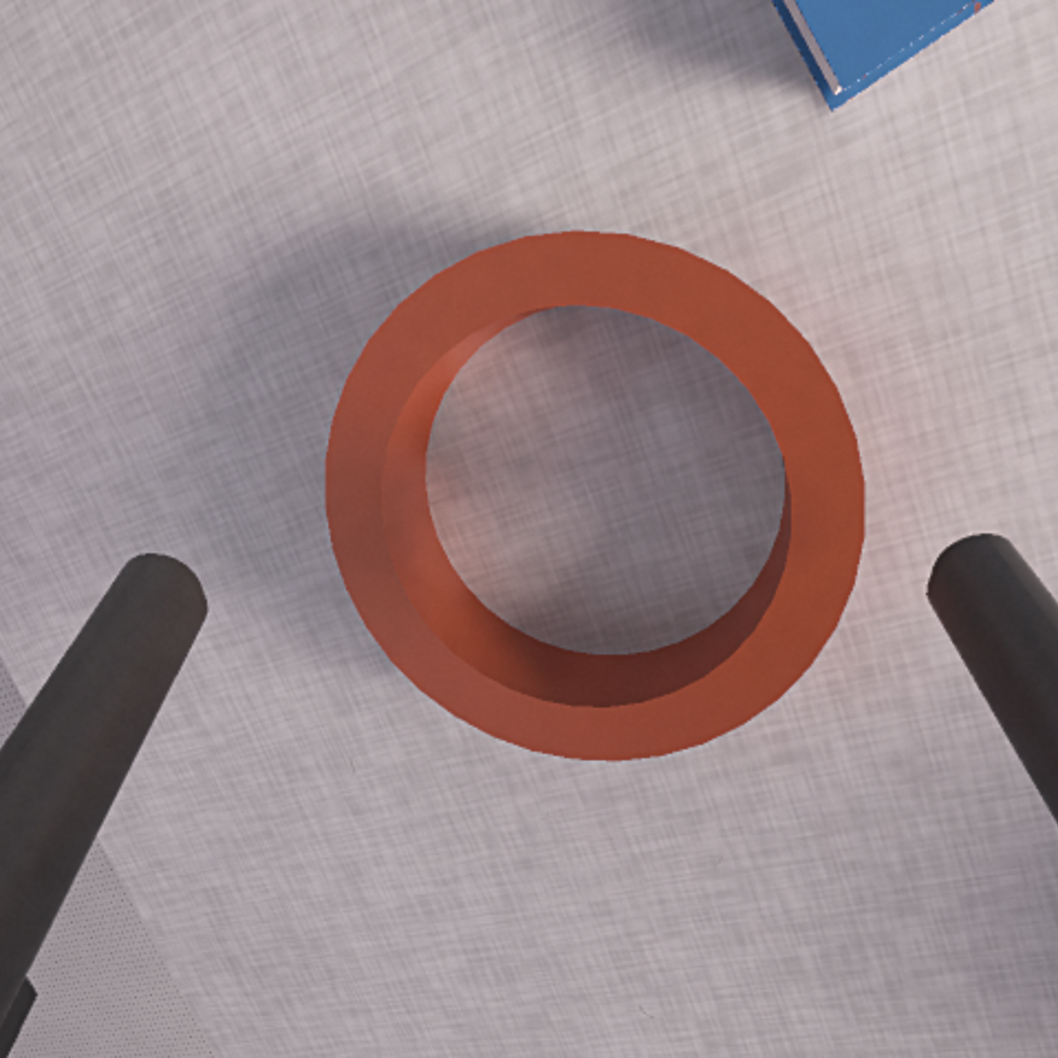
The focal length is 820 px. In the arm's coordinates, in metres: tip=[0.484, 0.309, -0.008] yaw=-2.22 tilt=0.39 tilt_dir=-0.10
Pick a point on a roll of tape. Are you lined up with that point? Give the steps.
Roll of tape: at (510, 660)
Going straight down, the gripper lands at: (613, 493)
Error right in the image ≈ -0.020 m
Error up in the image ≈ -0.033 m
Image right, in the arm's axes = (cos(yaw), sin(yaw)) = (cos(-2.22), sin(-2.22)) = (-0.605, -0.797)
Image up, in the arm's axes = (-sin(yaw), cos(yaw)) = (0.797, -0.605)
Move = error right × image right + error up × image up = -0.020 × (-0.605, -0.797) + (-0.033) × (0.797, -0.605) = (-0.014, 0.036) m
Target = tip + move = (0.484, 0.309) + (-0.014, 0.036) = (0.470, 0.345) m
Distance to move = √((-0.014)² + 0.036²) = 0.039 m
Lined up (within 0.02 m)? 0.039 ≥ 0.02, so no
